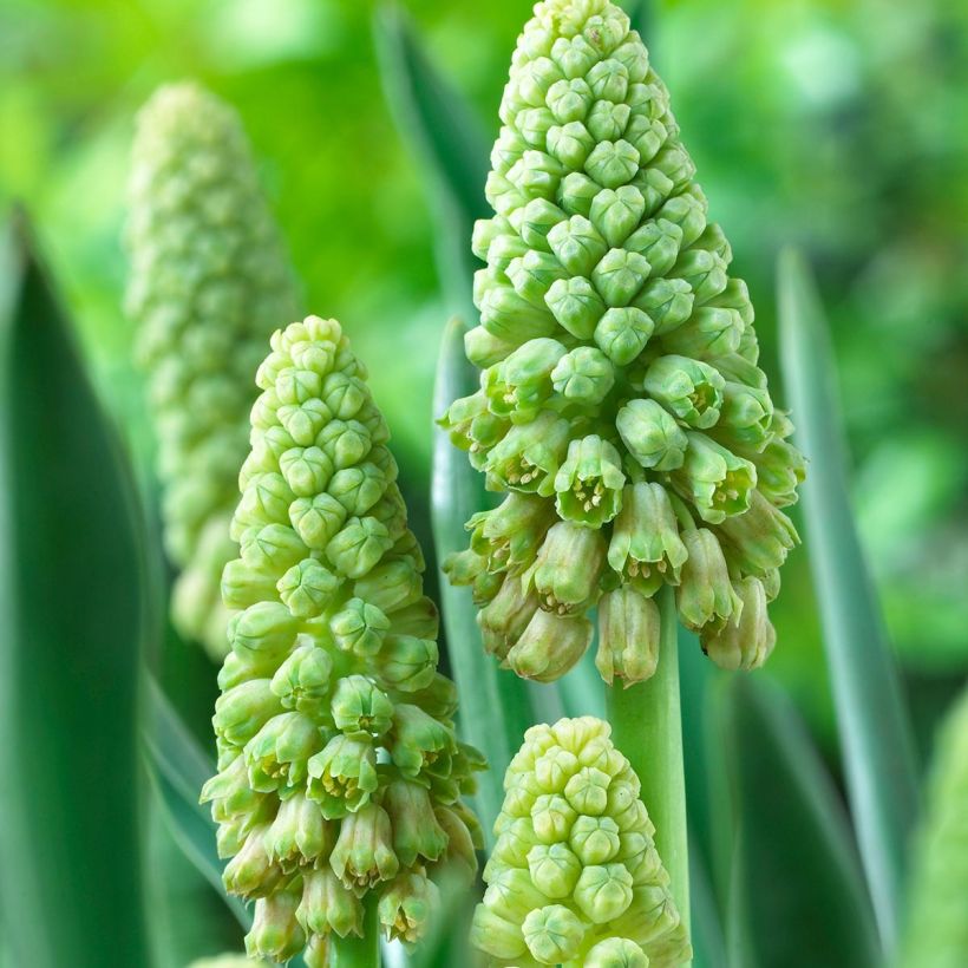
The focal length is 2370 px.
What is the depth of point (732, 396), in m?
0.209
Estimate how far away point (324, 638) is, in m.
0.210
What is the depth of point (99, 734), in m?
0.203
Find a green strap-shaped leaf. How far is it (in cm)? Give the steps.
Location: (849, 606)
Opposite edges: (787, 252), (891, 946)
Size in pixels = √((891 − 787)² + (946 − 252)²) = 702 px
Real size ≈ 8.5 cm
Depth = focal length × real size ÷ size in pixels = 2370 × 8.5 ÷ 702 = 28.7 cm
